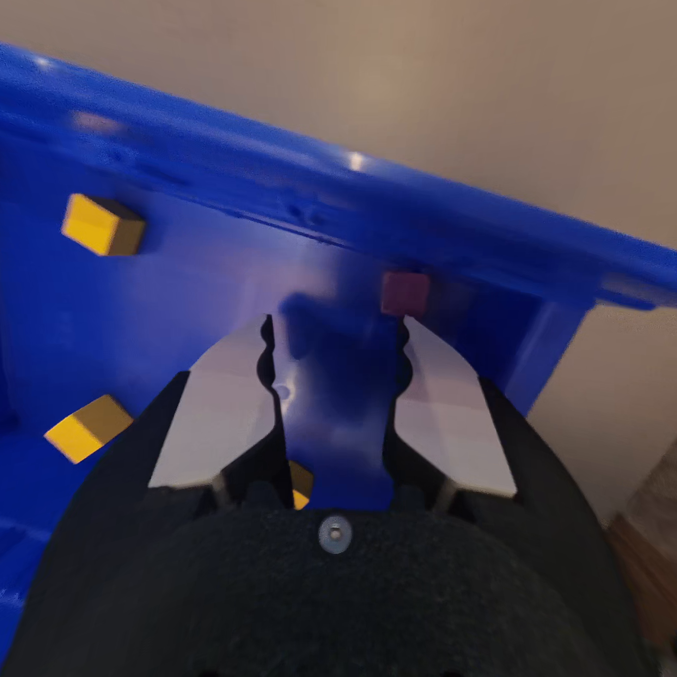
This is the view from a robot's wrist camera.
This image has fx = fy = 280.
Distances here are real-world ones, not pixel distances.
- line length point <415, 445> to point <661, 314>: 171 mm
- farther from viewpoint point <300, 639> vs point <246, 378>: point <246, 378>
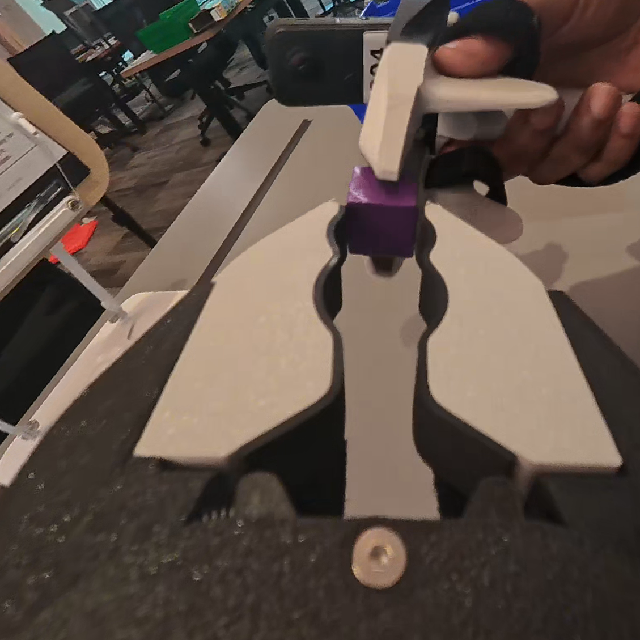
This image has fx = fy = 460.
- line length point <575, 424> to point <416, 437>: 27 mm
- farther from viewpoint point <367, 229> vs point <575, 424>: point <367, 229>
